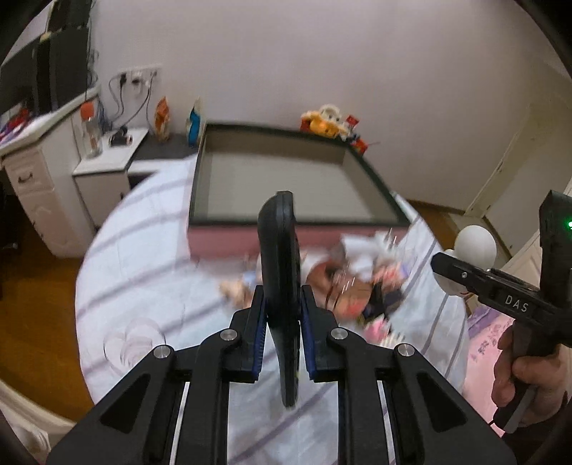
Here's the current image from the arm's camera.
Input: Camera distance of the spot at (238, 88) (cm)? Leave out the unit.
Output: 91.5
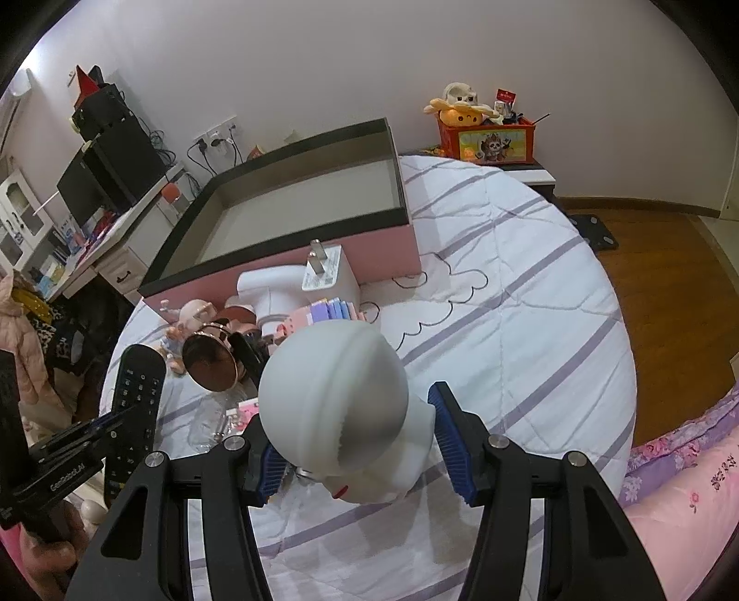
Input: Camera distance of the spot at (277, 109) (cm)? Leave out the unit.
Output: 87.7
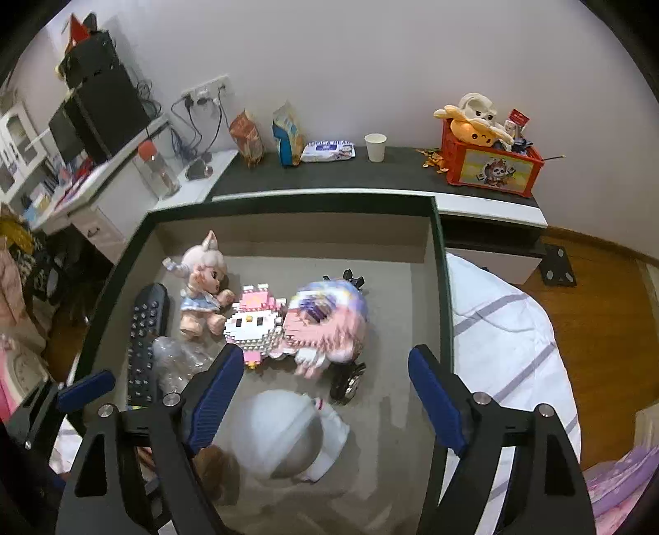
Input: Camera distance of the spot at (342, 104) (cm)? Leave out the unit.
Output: 75.4
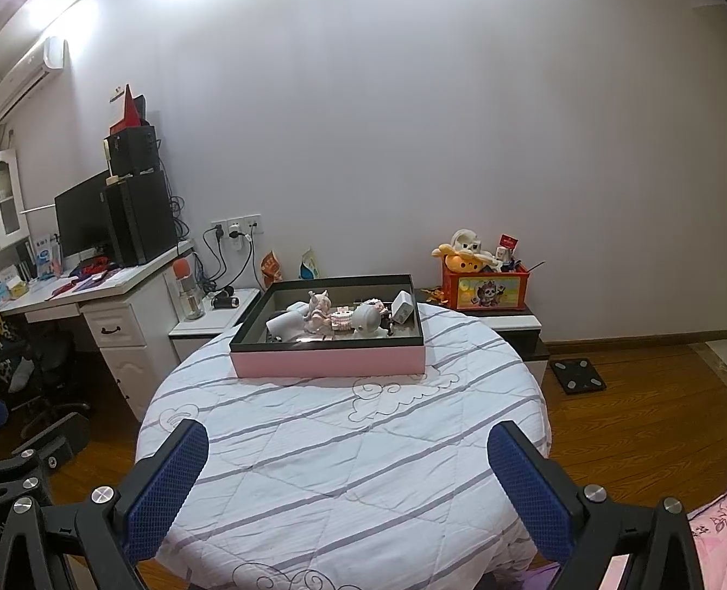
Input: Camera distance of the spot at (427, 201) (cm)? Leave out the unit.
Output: 135.0
